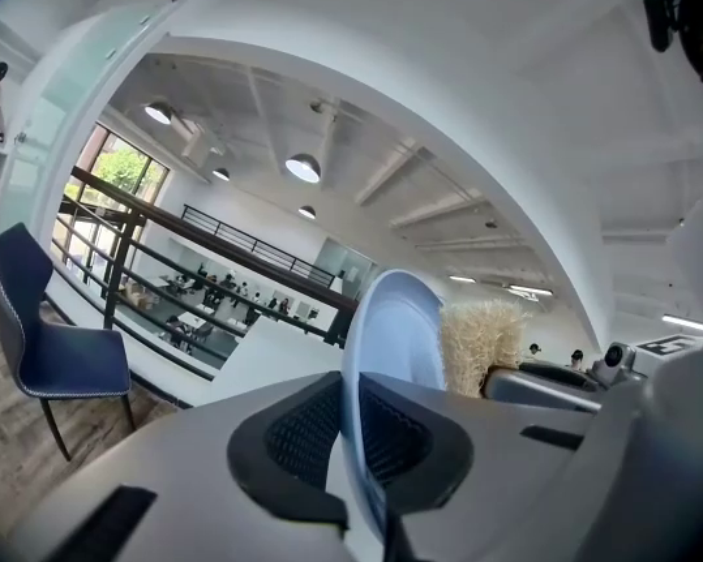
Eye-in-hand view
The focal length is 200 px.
Camera distance of the spot at column 401, row 115? I need it in m. Return JSON.
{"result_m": 1.03}
I want to know how far the spot at column 168, row 172 is from the camera. I need it in m. Return JSON.
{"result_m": 4.32}
Ranking the spot at column 466, row 215 and the spot at column 282, row 95 by distance from the camera, which comes out farther? Return JSON.
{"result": "spot at column 466, row 215"}
what's the real distance the spot at column 461, row 221 to the spot at column 282, row 95
I need it in m. Return JSON.
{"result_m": 4.83}
What depth would a depth sensor at the camera report for the spot at column 399, row 162? I need it in m. Return JSON.
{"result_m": 3.59}
